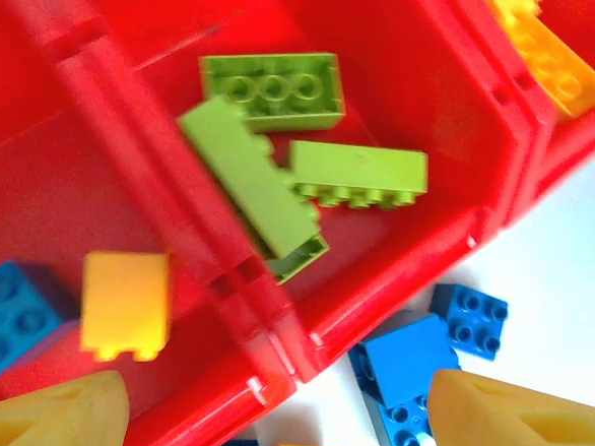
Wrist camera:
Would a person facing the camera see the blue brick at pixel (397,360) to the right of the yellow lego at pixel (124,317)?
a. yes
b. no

b

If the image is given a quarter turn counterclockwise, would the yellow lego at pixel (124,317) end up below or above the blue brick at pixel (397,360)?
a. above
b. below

b

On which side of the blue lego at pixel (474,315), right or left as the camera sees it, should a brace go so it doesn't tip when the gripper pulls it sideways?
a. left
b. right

a

